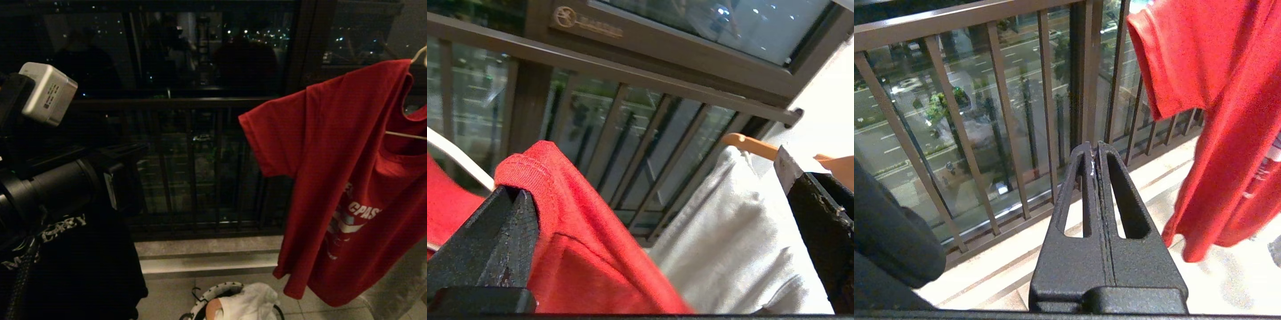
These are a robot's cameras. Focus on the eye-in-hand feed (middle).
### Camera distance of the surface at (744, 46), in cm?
about 79.5 centimetres

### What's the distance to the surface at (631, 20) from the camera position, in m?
about 0.651 metres

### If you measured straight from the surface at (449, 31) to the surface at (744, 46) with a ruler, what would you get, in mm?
about 703 millimetres

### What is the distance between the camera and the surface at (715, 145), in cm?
about 100.3 centimetres

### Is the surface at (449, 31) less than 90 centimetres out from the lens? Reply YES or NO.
YES

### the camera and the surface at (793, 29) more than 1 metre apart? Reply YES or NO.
NO

